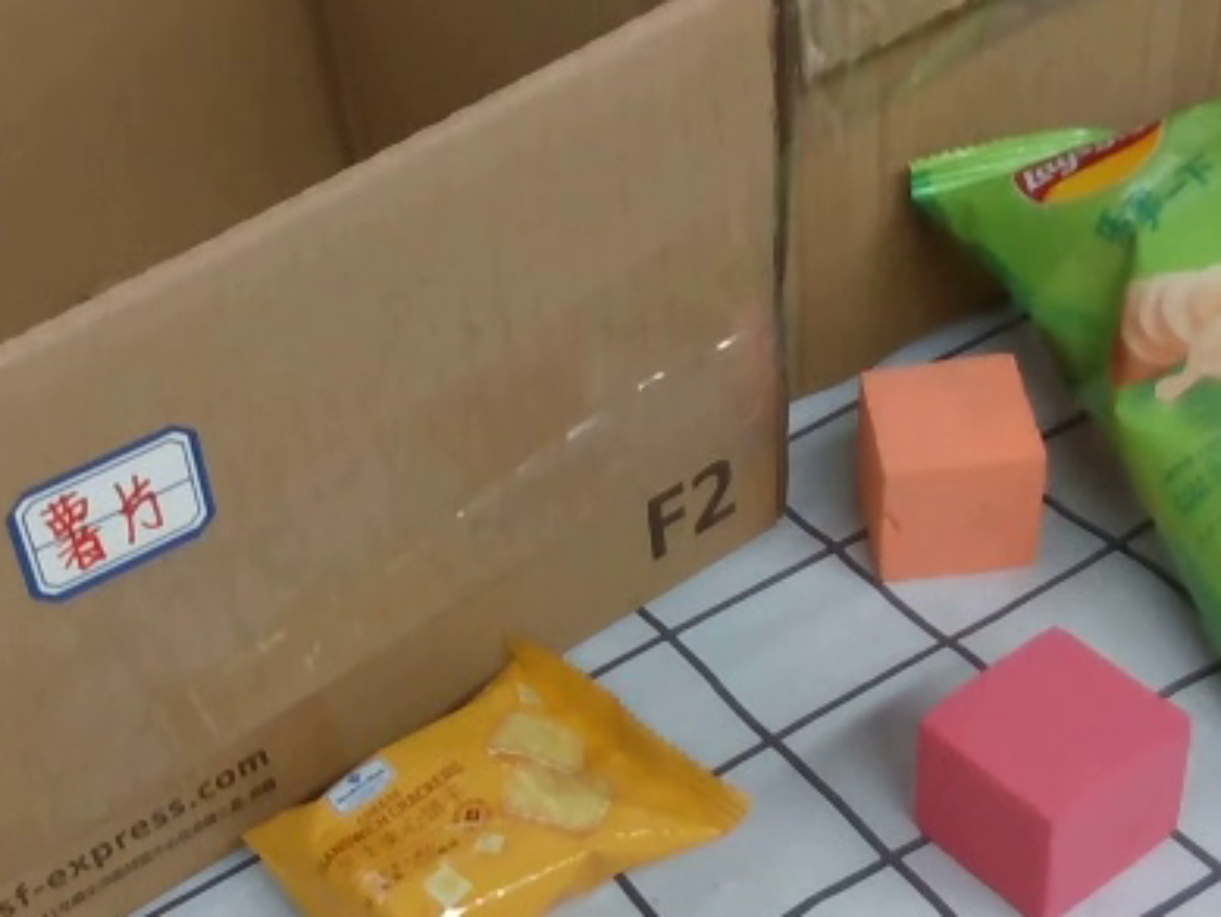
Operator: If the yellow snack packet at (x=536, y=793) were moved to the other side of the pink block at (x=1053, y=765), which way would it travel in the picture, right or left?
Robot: Right
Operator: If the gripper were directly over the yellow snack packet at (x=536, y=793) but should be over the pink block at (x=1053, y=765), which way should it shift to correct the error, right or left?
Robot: Right
